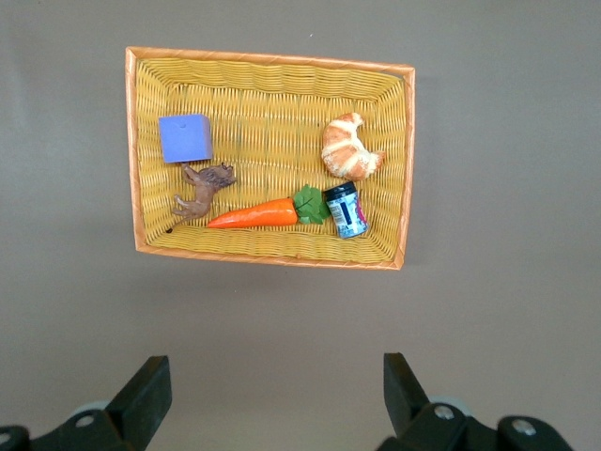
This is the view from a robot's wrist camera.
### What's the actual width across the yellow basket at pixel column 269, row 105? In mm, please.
It's about 393mm across.

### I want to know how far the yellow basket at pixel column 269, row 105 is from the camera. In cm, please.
Maybe 55cm.

